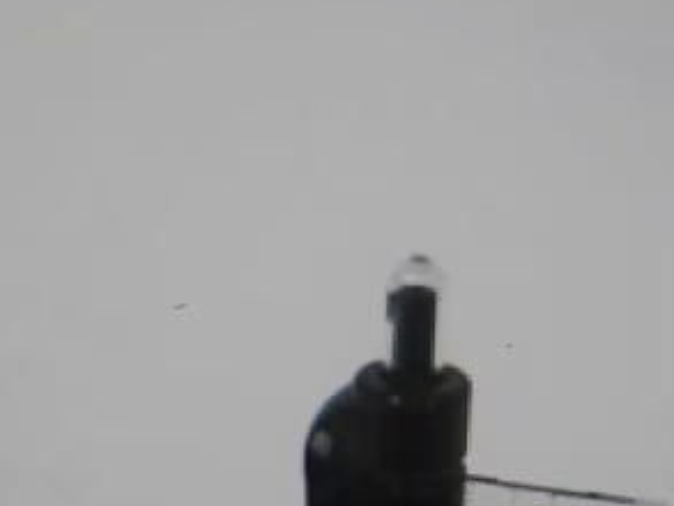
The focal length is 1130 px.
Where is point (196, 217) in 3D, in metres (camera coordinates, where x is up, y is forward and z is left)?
(0.014, 0.453, 0.056)

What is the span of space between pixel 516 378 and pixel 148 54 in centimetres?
28.7

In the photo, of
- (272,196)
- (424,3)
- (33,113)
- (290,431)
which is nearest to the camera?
(290,431)

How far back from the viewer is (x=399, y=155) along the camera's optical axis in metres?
0.496

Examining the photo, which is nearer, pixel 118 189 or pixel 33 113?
pixel 118 189

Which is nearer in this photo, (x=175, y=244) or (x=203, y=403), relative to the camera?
(x=203, y=403)

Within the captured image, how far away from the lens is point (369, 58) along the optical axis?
57.5 cm

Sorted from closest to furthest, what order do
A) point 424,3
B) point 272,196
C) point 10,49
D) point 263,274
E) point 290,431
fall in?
point 290,431
point 263,274
point 272,196
point 10,49
point 424,3

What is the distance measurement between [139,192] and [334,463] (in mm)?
374

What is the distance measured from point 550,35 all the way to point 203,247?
0.257 m

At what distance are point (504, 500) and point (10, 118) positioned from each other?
0.432 m

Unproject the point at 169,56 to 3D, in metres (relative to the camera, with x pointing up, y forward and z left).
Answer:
(0.097, 0.571, 0.083)

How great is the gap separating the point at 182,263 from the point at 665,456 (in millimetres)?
190

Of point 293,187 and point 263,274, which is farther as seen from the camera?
point 293,187

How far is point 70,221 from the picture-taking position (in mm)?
449

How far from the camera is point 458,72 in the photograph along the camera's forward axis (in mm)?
564

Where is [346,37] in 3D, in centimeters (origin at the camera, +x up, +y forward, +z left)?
(11.2, 59.5, -0.5)

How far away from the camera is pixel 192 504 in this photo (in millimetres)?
328

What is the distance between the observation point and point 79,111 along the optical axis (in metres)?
0.523

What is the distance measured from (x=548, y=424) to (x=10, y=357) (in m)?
0.180

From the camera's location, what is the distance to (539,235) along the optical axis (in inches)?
17.54

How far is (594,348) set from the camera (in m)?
0.388

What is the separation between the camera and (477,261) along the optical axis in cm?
43.2
